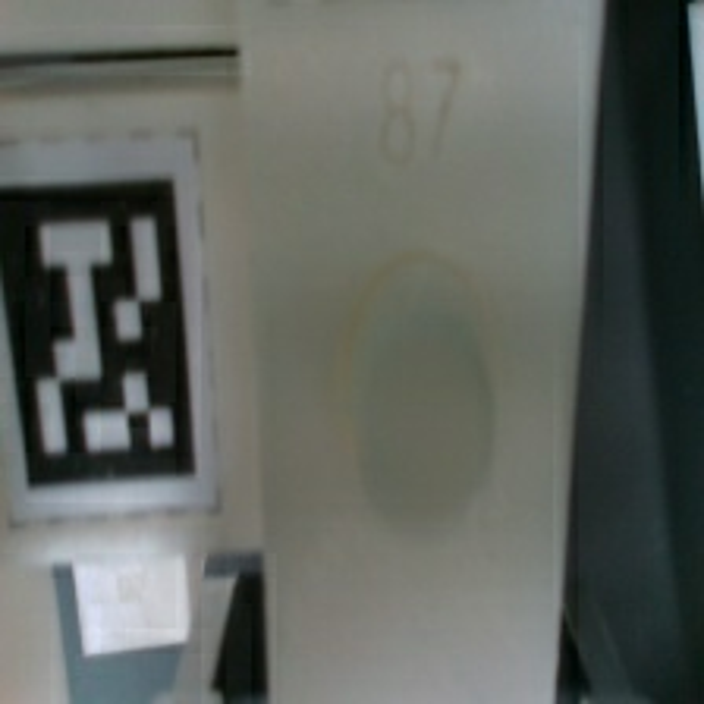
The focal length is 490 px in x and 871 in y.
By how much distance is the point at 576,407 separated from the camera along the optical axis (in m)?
0.167

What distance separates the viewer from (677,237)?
15.8cm

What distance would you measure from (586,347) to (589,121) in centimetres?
4.1

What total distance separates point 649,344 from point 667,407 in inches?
0.61

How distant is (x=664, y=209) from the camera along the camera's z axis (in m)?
0.156

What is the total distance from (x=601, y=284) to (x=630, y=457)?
38mm

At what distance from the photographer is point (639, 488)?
174 mm

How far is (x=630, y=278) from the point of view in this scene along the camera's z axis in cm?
16.0

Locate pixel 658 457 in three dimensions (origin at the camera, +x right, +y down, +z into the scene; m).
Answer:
(0.104, 0.021, 0.172)

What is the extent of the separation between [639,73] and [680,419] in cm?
6.8

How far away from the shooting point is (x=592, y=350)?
0.164 m

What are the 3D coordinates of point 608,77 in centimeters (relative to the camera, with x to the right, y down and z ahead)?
(7.5, -4.5, 14.8)

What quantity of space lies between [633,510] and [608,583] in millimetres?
18

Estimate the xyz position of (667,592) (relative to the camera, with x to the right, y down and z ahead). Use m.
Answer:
(0.113, 0.051, 0.182)

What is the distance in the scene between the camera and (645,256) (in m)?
0.159

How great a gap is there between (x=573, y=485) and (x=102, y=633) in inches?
6.08

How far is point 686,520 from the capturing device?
0.177 metres

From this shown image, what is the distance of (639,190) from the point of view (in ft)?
0.508
